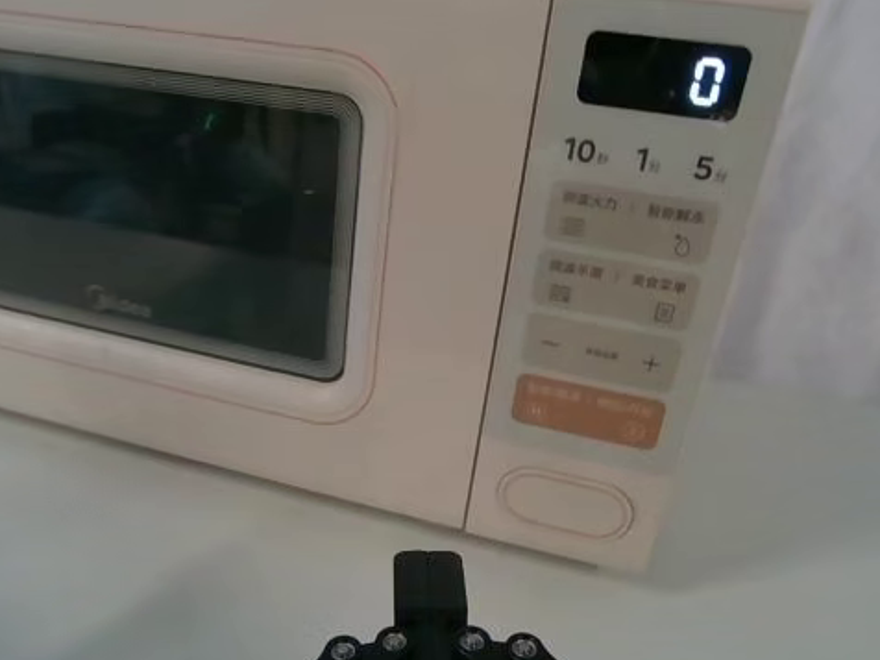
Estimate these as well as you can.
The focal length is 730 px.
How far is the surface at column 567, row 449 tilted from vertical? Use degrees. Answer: roughly 1°
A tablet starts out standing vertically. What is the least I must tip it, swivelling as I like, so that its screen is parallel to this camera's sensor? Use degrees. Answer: roughly 25°
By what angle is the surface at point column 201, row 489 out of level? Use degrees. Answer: roughly 0°
